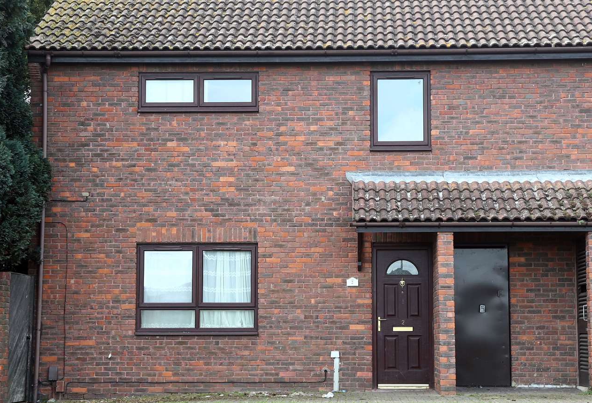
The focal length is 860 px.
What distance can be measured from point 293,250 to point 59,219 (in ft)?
12.7

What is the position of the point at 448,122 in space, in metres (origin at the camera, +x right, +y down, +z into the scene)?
(2.53, -1.30, 14.19)

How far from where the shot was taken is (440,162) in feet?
46.2

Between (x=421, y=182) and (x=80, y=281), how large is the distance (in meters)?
5.72

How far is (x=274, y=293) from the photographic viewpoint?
13.9 metres

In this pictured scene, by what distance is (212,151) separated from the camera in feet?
46.7

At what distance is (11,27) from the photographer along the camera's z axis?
13173mm

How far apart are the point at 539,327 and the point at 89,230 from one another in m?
7.44

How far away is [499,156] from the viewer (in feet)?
46.1

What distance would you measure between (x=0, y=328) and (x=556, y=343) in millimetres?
8525

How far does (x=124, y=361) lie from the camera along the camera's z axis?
13812 mm

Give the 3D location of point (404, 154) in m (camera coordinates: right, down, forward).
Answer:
(1.78, -0.78, 14.15)

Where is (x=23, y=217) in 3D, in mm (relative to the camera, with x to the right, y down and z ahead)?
(-4087, 243, 13016)

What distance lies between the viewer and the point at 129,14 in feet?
50.6

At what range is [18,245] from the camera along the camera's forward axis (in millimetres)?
12968

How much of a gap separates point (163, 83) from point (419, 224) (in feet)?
16.3

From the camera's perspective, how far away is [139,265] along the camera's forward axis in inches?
554

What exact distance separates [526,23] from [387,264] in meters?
4.77
